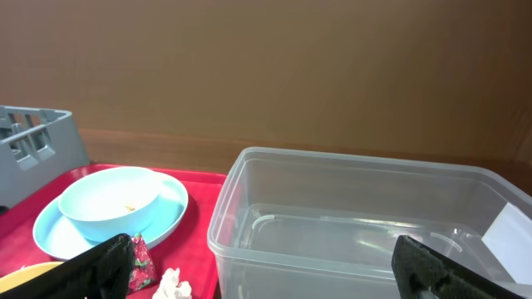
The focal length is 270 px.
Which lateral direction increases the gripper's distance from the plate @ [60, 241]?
Right
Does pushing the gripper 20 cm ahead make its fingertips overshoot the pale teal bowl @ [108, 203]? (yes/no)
No
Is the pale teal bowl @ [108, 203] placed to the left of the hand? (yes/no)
Yes
